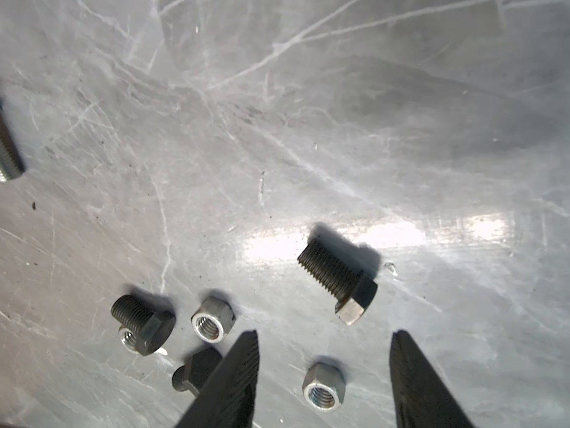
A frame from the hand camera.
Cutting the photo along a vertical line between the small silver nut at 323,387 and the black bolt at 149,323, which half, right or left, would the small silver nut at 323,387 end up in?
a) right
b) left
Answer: a) right
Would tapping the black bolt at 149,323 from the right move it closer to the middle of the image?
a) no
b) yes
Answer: a) no
